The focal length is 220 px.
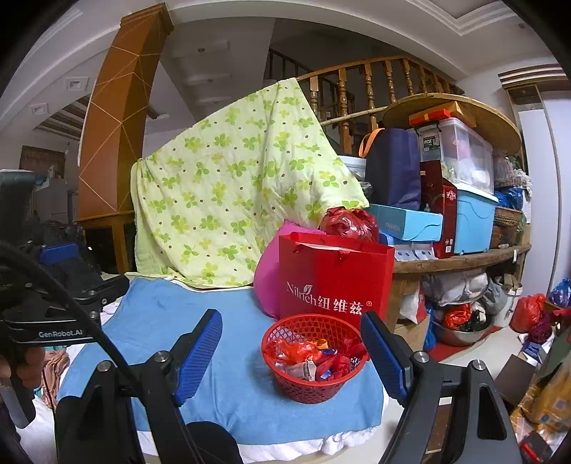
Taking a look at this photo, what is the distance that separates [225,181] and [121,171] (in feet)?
2.348

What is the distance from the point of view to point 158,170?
3.974ft

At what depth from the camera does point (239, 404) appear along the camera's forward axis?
1.353 feet

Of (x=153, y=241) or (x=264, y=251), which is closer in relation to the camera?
(x=264, y=251)

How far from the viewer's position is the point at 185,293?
3.257 ft

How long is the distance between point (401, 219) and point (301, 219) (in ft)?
1.532

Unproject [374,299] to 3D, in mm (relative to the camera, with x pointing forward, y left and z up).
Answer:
(514, -215, -123)

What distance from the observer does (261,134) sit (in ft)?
4.253

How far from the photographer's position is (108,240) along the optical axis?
103.6 centimetres

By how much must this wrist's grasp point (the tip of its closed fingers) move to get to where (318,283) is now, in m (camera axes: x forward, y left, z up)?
(0.442, -0.077, -0.049)

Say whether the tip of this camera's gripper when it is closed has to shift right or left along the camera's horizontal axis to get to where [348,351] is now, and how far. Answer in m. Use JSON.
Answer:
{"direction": "right", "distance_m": 0.135}

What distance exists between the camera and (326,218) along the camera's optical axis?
817mm

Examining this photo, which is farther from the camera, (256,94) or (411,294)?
(256,94)

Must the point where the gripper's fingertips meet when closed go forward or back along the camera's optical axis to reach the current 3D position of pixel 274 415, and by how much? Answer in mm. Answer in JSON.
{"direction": "forward", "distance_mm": 271}

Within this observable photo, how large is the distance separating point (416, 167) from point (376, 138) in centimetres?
21.2

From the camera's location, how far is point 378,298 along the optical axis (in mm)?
507

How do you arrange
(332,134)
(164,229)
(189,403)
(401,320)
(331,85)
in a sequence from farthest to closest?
(331,85) → (332,134) → (164,229) → (401,320) → (189,403)

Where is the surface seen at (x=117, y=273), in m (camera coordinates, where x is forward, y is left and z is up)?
(1.087, 1.103, -0.145)

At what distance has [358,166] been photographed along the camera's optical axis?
56.47 inches

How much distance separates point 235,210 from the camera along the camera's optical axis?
1334 millimetres

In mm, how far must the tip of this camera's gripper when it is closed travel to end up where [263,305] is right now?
750

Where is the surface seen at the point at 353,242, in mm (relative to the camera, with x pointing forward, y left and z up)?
(646, -196, 26)

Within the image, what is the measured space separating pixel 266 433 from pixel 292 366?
18.2 centimetres

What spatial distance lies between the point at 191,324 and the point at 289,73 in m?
4.620

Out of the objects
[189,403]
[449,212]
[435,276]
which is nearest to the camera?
[189,403]

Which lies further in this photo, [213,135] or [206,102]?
[206,102]

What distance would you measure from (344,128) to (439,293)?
1.337m
